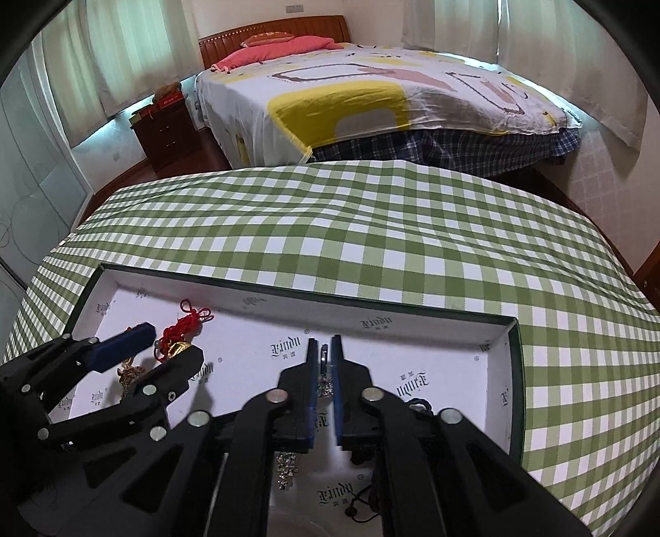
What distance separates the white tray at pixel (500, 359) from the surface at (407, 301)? The distance from the white tray at pixel (500, 359) to the surface at (407, 301) is 70 mm.
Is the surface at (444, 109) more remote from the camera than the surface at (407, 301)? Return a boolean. True
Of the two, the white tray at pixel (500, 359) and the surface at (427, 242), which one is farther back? Between the white tray at pixel (500, 359) and the surface at (427, 242), the more distant from the lens is the surface at (427, 242).
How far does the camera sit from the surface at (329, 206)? The surface at (329, 206) has a depth from the camera of 234 mm.
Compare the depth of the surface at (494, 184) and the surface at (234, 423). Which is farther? Between the surface at (494, 184) and the surface at (234, 423), the more distant from the lens is the surface at (494, 184).
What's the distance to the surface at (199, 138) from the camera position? The camera depth at the surface at (199, 138) is 1607 mm.
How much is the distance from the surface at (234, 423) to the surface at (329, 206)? Measured point to point, the surface at (234, 423) and the surface at (329, 206) are 209 mm apart.
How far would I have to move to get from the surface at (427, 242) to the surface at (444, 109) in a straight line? The distance from the surface at (427, 242) to the surface at (444, 109) is 363 mm.
